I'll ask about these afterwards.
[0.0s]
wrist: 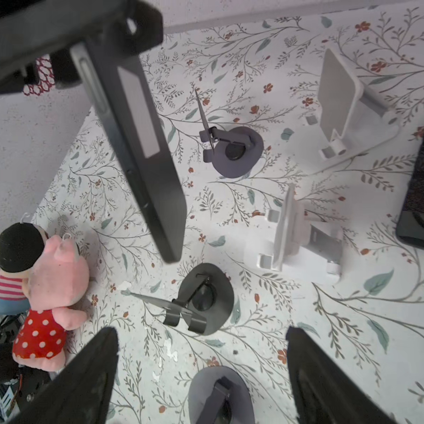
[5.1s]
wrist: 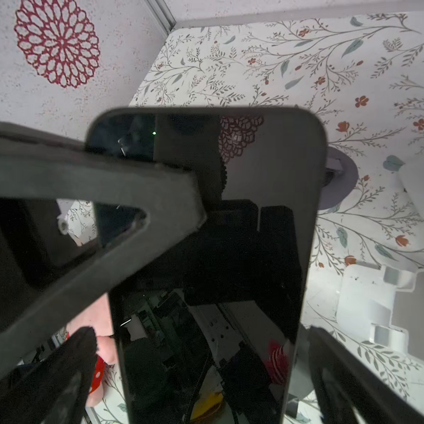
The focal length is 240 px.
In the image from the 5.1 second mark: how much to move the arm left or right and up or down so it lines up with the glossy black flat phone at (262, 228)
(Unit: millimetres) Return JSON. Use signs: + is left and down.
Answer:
{"left_mm": -20, "down_mm": -47}
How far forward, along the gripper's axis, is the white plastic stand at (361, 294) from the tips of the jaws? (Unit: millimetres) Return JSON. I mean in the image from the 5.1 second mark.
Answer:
{"answer_mm": 119}
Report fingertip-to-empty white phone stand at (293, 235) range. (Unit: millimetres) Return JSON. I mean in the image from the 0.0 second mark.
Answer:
{"answer_mm": 134}
